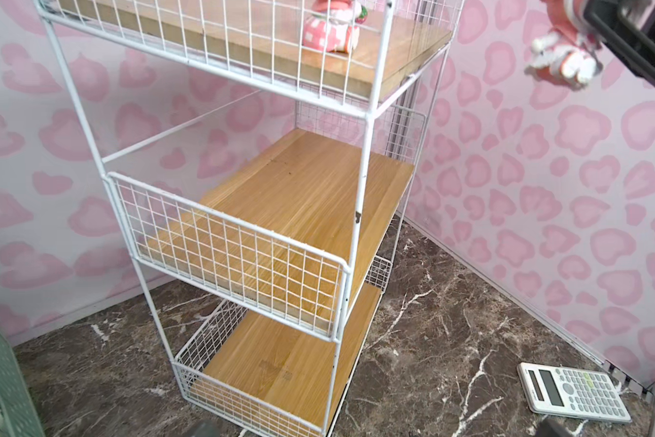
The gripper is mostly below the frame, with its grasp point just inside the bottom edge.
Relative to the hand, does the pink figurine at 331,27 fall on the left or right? Left!
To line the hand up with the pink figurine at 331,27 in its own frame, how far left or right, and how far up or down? Left 23 millimeters, up 109 millimeters.
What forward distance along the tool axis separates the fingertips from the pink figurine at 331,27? 146 millimeters.
